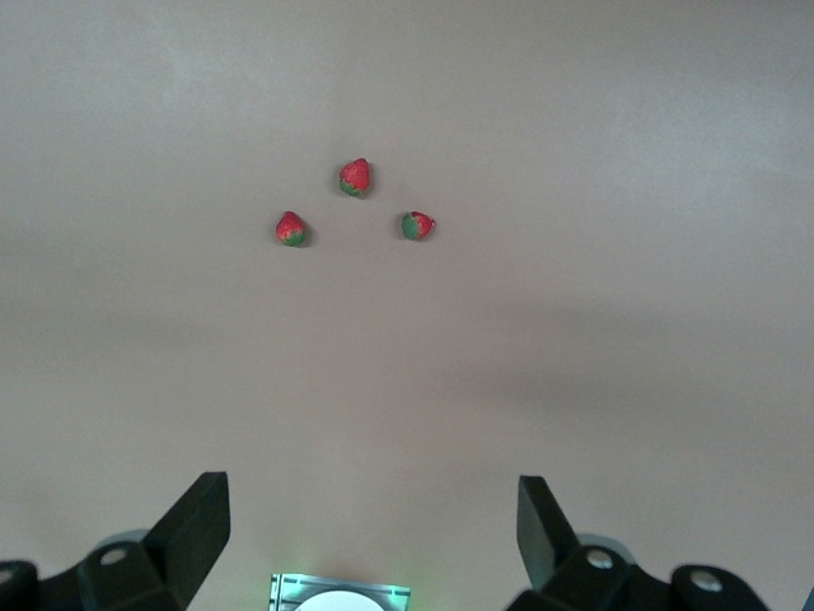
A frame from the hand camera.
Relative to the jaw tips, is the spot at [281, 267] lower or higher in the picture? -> higher
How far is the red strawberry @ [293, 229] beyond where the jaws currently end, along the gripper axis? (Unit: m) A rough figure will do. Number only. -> 0.38
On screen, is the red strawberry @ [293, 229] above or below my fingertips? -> above
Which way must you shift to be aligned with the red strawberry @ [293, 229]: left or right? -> left
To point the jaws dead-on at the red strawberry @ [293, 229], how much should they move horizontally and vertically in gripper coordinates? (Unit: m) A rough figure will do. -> left 0.11, up 0.10
